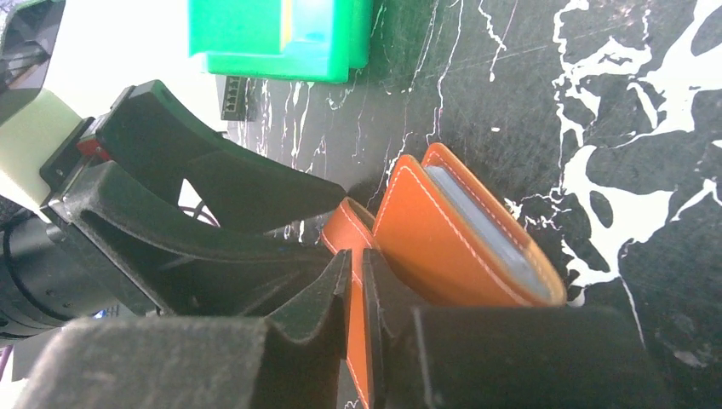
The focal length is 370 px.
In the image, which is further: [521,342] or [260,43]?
[260,43]

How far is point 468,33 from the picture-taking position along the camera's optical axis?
133 mm

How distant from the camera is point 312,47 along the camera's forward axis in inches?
6.37

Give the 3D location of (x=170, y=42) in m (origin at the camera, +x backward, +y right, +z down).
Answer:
(-0.599, -0.313, -0.272)

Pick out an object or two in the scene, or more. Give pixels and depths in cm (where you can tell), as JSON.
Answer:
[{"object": "brown leather card holder", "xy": [442, 239], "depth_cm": 11.8}, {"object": "green bin", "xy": [272, 51]}]

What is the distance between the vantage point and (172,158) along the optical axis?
190 mm

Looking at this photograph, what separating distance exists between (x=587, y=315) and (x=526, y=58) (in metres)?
0.101

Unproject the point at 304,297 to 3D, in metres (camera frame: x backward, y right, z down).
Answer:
(-0.093, -0.014, 0.022)

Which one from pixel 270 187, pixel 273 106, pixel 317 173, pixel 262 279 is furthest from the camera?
pixel 273 106

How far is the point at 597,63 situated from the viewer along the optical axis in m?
0.094

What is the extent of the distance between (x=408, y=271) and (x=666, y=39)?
0.307 ft

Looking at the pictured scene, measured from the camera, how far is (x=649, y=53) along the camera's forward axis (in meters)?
0.084

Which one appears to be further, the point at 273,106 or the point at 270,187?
the point at 273,106

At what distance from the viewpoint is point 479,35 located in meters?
0.128

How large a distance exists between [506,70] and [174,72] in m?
0.653

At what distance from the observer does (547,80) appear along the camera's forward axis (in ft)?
0.351

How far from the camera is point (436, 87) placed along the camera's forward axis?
0.150 m

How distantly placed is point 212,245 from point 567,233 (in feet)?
0.389
